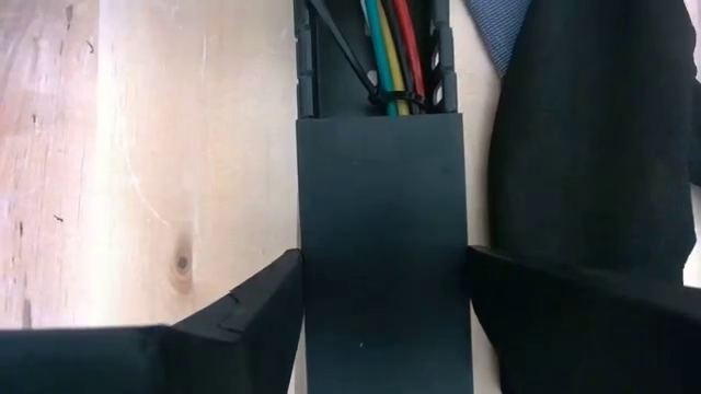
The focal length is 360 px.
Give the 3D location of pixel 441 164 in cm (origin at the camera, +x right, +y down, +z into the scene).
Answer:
(2.5, -1.0, 9.8)

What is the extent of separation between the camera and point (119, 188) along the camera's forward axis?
0.148 m

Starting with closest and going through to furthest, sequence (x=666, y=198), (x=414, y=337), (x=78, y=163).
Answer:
1. (x=414, y=337)
2. (x=666, y=198)
3. (x=78, y=163)

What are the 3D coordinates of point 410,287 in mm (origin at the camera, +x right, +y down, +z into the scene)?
(16, 23, 96)

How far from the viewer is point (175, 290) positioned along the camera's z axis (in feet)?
0.479

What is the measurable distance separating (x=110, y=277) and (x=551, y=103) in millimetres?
190

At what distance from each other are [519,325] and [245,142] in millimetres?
121

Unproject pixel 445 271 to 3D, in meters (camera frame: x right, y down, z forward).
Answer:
(0.026, 0.019, 0.096)

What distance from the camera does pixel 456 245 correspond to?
97 mm

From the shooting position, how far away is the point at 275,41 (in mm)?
152

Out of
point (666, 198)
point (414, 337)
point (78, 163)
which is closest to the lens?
point (414, 337)

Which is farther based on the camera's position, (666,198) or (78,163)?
(78,163)

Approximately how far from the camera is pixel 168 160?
0.149 metres

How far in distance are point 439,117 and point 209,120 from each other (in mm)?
100

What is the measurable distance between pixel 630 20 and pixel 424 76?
89 millimetres

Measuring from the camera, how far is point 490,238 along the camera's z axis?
0.146m

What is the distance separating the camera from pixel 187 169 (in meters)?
0.149

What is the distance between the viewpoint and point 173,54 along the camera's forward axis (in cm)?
15.2

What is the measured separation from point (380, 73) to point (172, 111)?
95 mm

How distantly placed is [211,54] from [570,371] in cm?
16.3

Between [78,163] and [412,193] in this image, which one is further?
[78,163]

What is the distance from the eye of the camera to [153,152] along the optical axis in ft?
0.490

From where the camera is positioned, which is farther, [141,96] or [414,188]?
[141,96]
